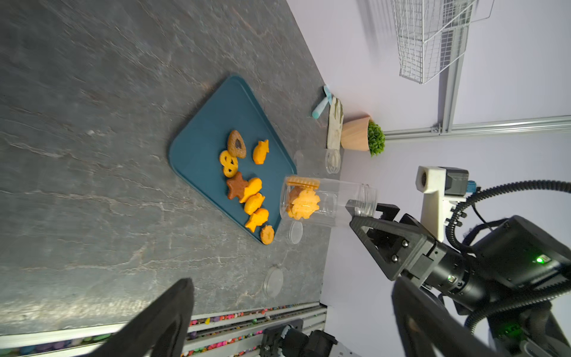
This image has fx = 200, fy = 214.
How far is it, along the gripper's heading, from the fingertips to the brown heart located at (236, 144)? 0.302 m
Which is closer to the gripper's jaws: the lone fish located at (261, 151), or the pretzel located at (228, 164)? the pretzel
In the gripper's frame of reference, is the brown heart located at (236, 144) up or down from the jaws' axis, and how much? down 0.033 m
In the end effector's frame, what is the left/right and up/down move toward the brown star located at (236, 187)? left 0.095 m; down 0.099 m
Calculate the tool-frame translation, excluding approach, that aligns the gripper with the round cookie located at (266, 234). left 0.047 m; down 0.230 m
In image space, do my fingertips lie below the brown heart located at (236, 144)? yes
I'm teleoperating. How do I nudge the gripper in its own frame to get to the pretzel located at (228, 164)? left 0.109 m; down 0.060 m; forward 0.277 m
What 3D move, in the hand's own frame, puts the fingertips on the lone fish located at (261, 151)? left 0.056 m; down 0.061 m; forward 0.343 m
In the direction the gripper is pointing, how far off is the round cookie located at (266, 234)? 0.289 m
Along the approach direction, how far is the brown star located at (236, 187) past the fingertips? 0.263 m
